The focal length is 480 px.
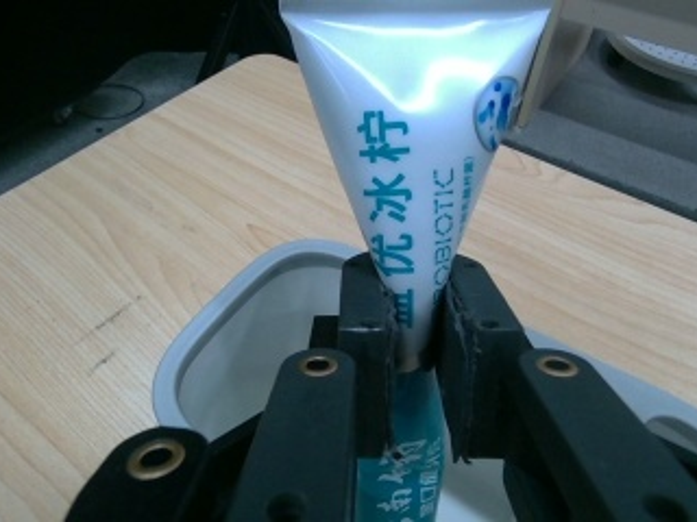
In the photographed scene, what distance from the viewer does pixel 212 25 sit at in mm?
1393

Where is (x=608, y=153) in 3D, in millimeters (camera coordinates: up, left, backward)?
(303, -732, -1294)

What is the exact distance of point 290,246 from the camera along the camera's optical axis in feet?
0.51

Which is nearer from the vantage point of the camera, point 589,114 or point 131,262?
point 131,262

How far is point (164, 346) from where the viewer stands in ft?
0.85

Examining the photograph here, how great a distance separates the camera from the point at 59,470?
8.64 inches

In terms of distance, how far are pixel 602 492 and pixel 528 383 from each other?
20 mm

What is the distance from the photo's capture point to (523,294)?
0.916 ft

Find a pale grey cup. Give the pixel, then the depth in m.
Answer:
(223, 316), 0.142 m

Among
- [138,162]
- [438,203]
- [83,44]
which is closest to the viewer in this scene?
[438,203]

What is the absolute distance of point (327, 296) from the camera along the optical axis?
164mm

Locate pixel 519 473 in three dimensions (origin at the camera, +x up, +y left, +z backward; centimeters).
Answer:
(-3.2, -2.6, -7.0)

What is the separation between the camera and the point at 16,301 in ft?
0.92

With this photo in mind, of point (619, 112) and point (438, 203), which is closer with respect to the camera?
point (438, 203)

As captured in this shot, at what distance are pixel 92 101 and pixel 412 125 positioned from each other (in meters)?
1.68

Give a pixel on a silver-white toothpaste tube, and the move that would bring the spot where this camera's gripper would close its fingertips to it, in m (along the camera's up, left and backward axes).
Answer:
(412, 98), offset (0.030, 0.004, 0.042)

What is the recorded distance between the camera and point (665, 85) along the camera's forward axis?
4.964ft

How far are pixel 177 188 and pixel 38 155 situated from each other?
1.24 meters

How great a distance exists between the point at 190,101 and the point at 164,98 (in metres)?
1.21
